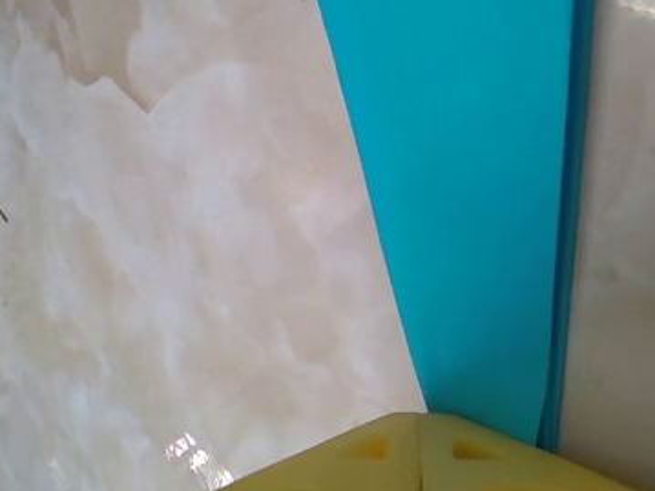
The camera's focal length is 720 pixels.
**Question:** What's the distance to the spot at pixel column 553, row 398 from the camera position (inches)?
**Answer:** Roughly 3.1 inches.

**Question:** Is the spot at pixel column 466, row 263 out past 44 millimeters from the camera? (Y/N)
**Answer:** Y

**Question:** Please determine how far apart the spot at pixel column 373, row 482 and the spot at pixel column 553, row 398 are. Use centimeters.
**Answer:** About 2.2 centimeters.

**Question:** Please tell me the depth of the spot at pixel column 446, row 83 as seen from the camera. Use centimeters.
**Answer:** Around 7.7 centimeters.

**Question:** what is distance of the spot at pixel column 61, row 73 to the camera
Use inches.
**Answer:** Approximately 6.3 inches.

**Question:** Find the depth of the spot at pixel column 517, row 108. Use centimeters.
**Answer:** Its depth is about 7.1 centimeters.

